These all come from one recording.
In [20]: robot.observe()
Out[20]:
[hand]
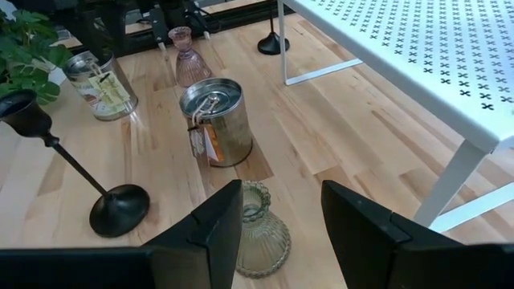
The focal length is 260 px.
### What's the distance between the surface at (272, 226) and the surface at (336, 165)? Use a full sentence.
The segment joining the surface at (272, 226) and the surface at (336, 165) has a length of 13.7 centimetres.

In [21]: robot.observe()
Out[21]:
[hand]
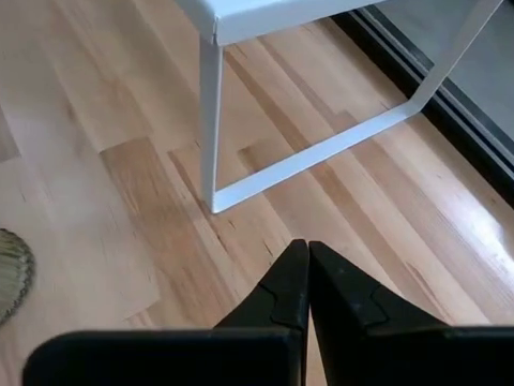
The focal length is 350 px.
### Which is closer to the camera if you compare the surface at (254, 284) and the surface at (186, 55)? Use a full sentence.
Comparing the surface at (254, 284) and the surface at (186, 55), the smaller distance from the camera belongs to the surface at (254, 284).

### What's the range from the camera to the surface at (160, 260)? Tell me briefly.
The surface at (160, 260) is at a depth of 22.9 centimetres.

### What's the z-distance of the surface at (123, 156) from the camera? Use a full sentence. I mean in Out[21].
From the lens, the surface at (123, 156) is about 26.2 centimetres away.

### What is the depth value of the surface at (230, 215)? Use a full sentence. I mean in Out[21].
Looking through the camera, the surface at (230, 215) is about 25.0 centimetres away.

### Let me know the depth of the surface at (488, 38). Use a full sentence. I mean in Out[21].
Measured from the camera, the surface at (488, 38) is 195.5 centimetres away.

